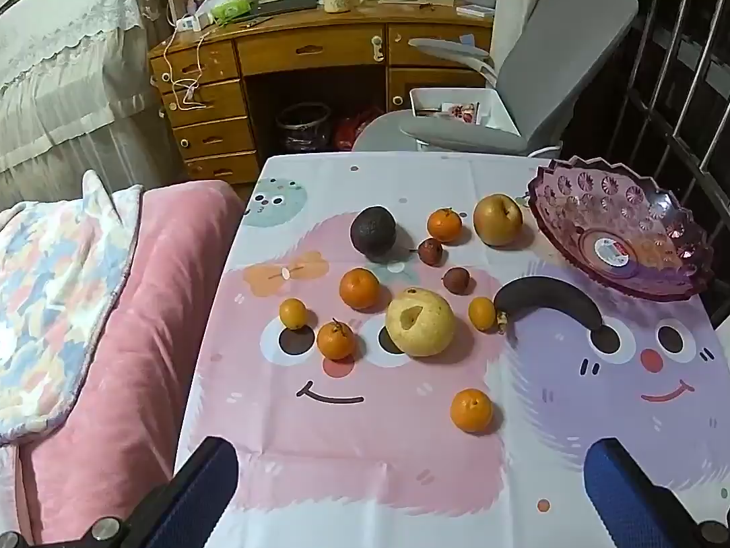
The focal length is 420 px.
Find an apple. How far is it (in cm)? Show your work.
Position in the image: (496, 215)
Edge pixels: (491, 194), (504, 245)
Apparent size = √((504 − 491)² + (245 − 194)²) = 53 px
Real size ≈ 6.6 cm
Depth = focal length × real size ÷ apparent size = 420 × 6.6 ÷ 53 = 52.3 cm
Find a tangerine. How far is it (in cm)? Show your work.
Position in the image: (470, 410)
Edge pixels: (471, 388), (471, 432)
Apparent size = 432 − 388 = 44 px
Real size ≈ 4.2 cm
Depth = focal length × real size ÷ apparent size = 420 × 4.2 ÷ 44 = 40.1 cm
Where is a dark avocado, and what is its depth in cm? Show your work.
Position in the image: (373, 233)
Edge pixels: (357, 249), (391, 215)
Apparent size = √((391 − 357)² + (249 − 215)²) = 48 px
Real size ≈ 5.9 cm
Depth = focal length × real size ÷ apparent size = 420 × 5.9 ÷ 48 = 51.6 cm
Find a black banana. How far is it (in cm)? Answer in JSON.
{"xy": [537, 291], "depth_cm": 46.6}
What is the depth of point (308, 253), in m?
0.529
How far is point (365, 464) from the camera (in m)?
0.378
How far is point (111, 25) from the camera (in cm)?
89.6
